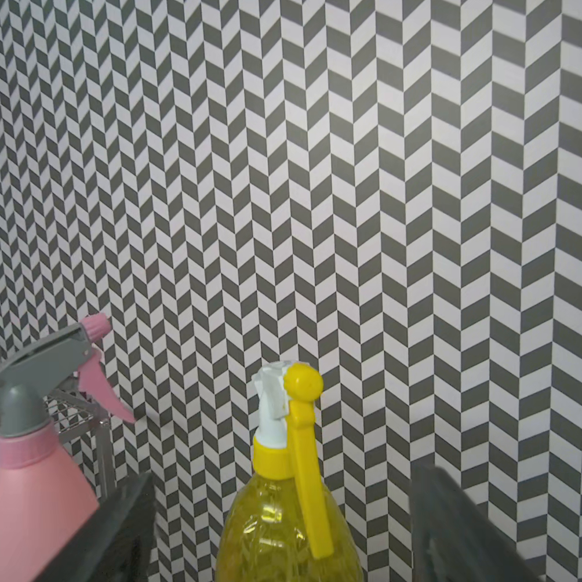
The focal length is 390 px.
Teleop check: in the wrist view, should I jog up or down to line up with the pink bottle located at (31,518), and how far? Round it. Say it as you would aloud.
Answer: five inches down
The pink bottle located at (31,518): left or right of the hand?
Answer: left
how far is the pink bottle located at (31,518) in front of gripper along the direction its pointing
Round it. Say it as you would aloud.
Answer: three inches
